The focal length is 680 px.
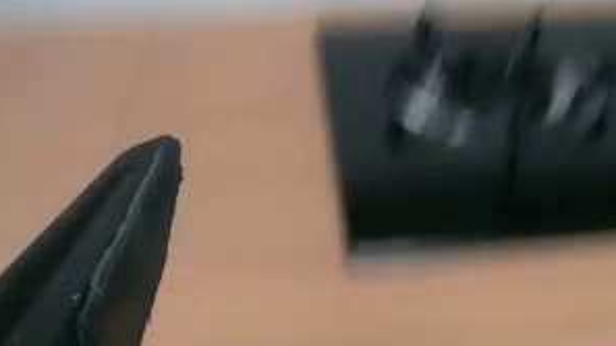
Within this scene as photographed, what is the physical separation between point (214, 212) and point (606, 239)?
0.926ft

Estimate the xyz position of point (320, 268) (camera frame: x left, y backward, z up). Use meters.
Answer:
(-0.009, -0.455, -0.063)

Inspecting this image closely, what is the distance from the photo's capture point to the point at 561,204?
0.49m

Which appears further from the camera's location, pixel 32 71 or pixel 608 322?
pixel 32 71

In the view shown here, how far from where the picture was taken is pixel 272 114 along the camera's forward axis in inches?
23.16

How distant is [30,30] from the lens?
0.72 meters

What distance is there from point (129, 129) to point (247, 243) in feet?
0.57

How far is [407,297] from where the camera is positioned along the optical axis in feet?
1.43

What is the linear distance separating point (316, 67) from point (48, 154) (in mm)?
242

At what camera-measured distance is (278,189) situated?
514 mm

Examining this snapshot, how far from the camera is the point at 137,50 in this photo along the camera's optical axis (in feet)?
2.25

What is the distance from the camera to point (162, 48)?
2.246 feet

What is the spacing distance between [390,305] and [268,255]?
0.09 meters

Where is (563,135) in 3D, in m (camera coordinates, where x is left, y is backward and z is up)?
(-0.215, -0.552, 0.031)

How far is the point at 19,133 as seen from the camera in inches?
23.04

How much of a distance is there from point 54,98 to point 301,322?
334 mm

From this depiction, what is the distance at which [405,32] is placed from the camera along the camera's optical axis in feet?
2.20

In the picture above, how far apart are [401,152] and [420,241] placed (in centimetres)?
9.6

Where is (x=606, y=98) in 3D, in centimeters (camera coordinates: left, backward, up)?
(-27.1, -58.9, 6.8)

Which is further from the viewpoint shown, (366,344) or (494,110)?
(494,110)
